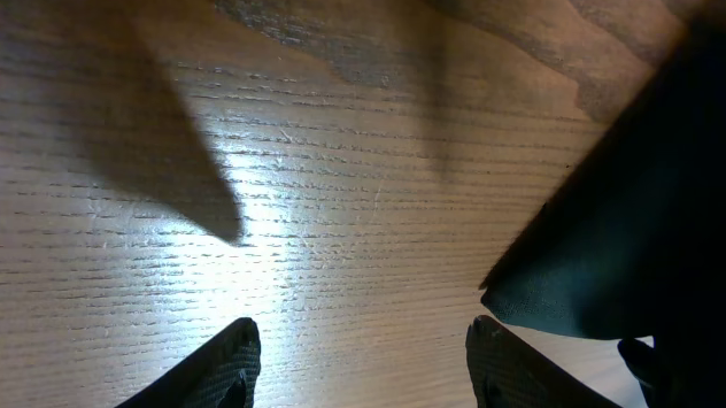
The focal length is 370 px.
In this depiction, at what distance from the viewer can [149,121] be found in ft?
0.262

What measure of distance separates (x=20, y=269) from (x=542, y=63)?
145 mm

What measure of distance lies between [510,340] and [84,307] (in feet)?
0.358

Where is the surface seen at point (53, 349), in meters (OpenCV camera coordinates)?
(-0.088, 0.042, 0.106)

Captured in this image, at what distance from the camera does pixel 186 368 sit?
66 millimetres

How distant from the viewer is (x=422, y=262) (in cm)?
13.8

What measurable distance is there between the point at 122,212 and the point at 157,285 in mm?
26

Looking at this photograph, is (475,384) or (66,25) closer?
(66,25)

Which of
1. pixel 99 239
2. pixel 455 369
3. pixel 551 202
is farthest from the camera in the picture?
pixel 455 369

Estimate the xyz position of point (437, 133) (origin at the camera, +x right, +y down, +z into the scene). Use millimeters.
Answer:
(21, -20, 107)

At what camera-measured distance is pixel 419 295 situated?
150 mm

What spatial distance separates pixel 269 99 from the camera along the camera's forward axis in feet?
0.281

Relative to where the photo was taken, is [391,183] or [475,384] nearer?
[475,384]

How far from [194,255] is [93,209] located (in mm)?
27

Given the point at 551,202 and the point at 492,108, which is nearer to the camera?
the point at 492,108

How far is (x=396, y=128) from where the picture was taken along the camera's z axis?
101 mm

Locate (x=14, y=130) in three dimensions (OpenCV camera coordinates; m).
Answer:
(-0.068, -0.014, 0.073)

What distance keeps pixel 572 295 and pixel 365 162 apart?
0.113 meters

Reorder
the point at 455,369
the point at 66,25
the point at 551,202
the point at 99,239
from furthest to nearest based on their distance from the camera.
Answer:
the point at 455,369, the point at 551,202, the point at 99,239, the point at 66,25

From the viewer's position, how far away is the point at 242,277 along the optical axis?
11.4cm

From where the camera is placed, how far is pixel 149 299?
4.21 inches

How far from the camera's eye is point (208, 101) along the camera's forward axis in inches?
3.21

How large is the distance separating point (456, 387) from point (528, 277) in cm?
10.1
